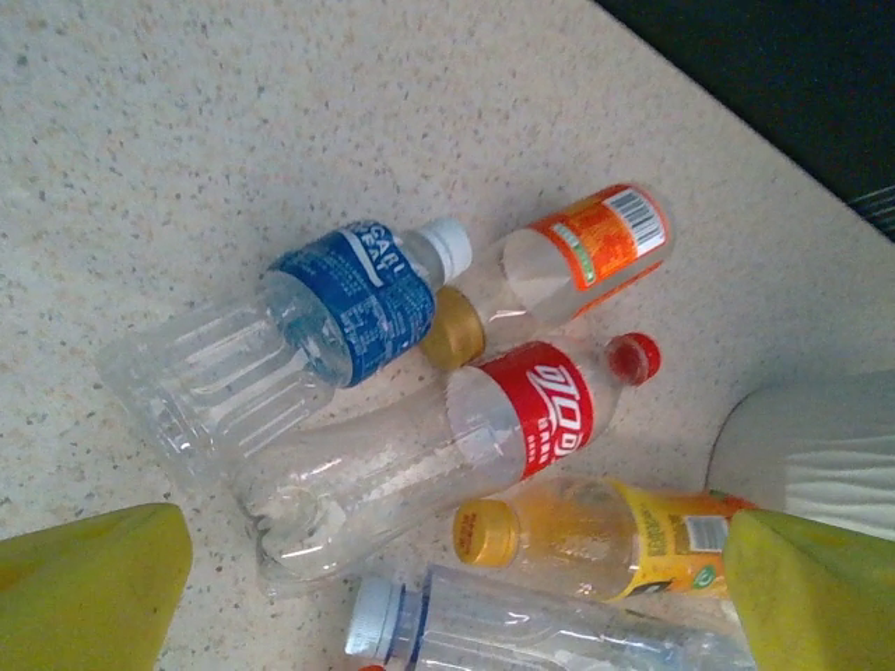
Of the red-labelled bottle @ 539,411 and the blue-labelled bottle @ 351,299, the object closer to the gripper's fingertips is the blue-labelled bottle.
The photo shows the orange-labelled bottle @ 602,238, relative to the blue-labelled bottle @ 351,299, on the right.
